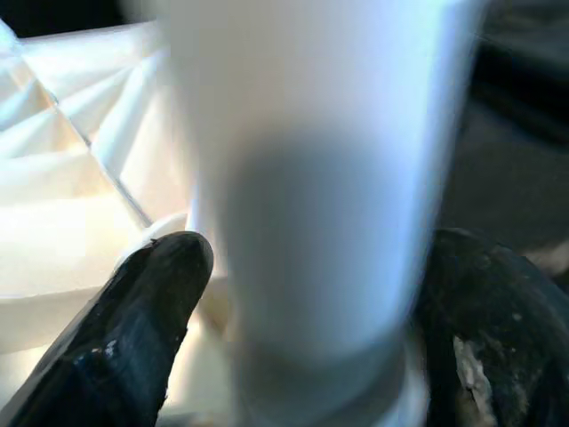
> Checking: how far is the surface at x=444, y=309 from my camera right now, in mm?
70 mm
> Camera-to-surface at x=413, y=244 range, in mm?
69 mm
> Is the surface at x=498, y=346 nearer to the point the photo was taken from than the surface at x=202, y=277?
yes
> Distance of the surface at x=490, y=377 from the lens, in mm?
62 mm
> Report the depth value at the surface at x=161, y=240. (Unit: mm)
86 mm
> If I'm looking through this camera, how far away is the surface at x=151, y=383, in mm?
67 mm
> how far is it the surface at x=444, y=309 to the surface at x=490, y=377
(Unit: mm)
13 mm
